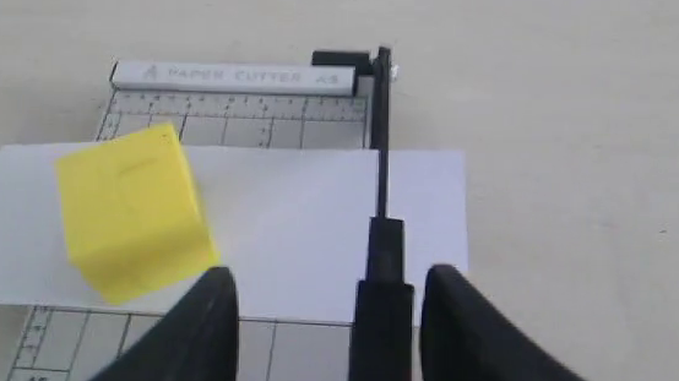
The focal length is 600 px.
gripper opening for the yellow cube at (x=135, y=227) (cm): 6.2
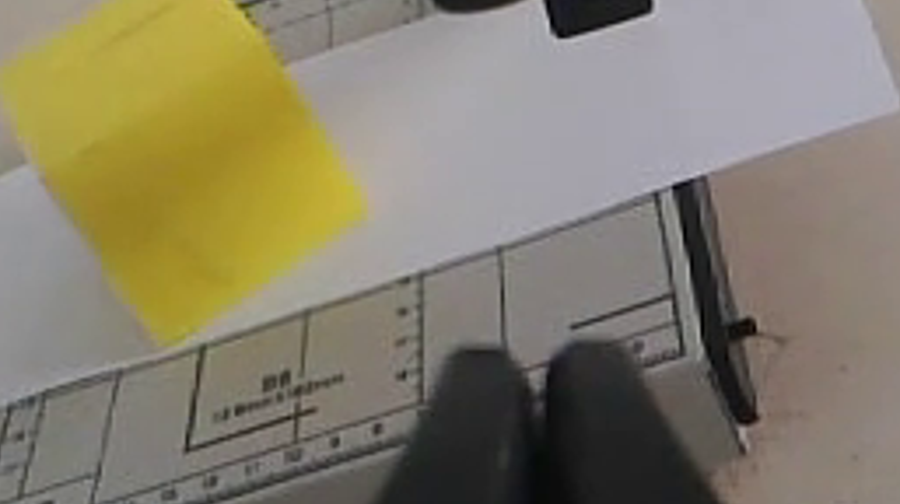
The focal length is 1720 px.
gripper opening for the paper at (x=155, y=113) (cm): 5.9
